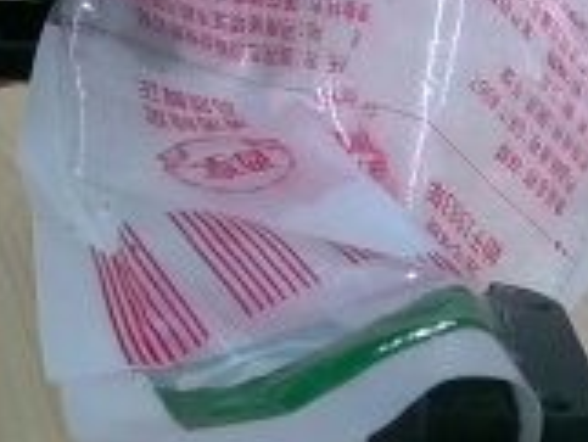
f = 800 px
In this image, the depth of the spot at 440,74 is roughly fourteen centimetres.
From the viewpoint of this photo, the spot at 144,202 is twelve centimetres away.
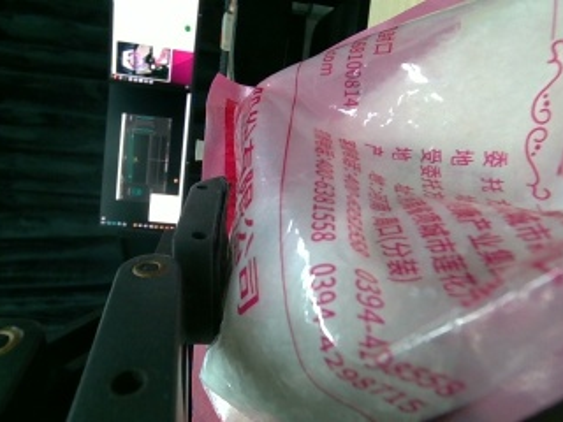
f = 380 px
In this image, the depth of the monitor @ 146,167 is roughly one hundred seventy-one centimetres.
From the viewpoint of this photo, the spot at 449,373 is seven centimetres away.
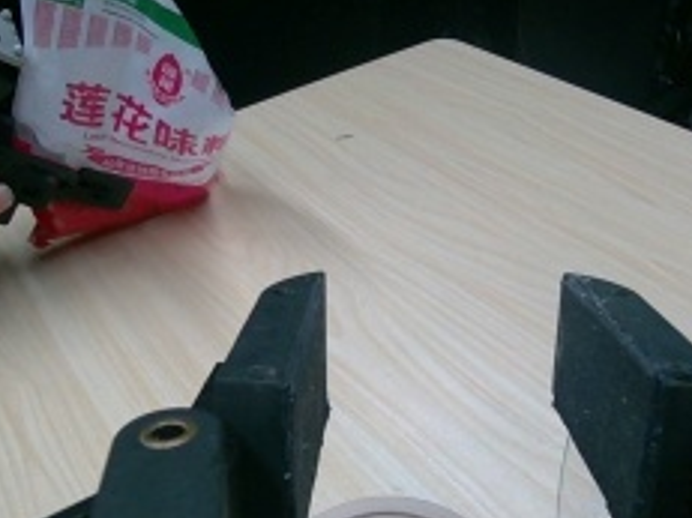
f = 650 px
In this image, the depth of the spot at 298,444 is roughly eight centimetres.
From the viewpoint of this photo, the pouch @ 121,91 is thirty-eight centimetres away.
